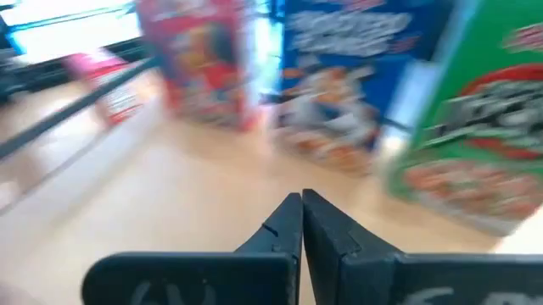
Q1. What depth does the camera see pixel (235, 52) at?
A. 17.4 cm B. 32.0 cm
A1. A. 17.4 cm

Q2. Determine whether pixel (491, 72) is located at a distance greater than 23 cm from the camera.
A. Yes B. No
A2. B. No

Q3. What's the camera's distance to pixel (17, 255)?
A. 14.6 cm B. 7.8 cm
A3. A. 14.6 cm

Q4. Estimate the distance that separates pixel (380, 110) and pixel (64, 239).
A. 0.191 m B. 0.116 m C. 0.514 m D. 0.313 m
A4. A. 0.191 m

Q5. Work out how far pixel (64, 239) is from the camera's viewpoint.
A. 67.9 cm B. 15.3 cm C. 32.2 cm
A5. B. 15.3 cm

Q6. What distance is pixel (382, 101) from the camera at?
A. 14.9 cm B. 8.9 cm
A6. A. 14.9 cm

